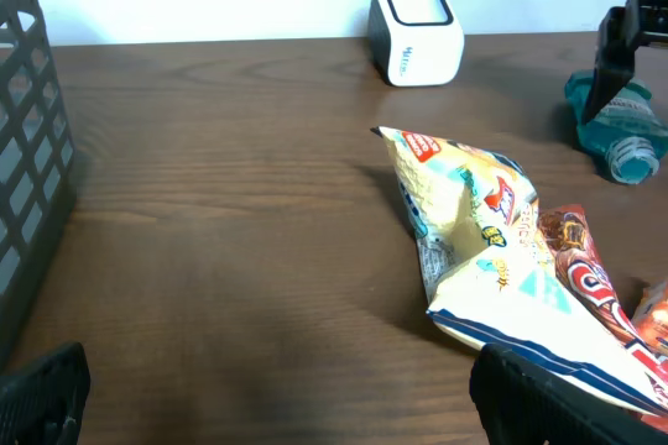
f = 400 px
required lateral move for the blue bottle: Right
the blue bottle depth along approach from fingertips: 28.1 cm
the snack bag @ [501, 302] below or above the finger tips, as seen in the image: Above
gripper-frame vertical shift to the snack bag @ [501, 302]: Down: 4.1 cm
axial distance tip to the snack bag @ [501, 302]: 7.7 cm
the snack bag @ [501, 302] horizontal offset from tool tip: Right: 10.3 cm
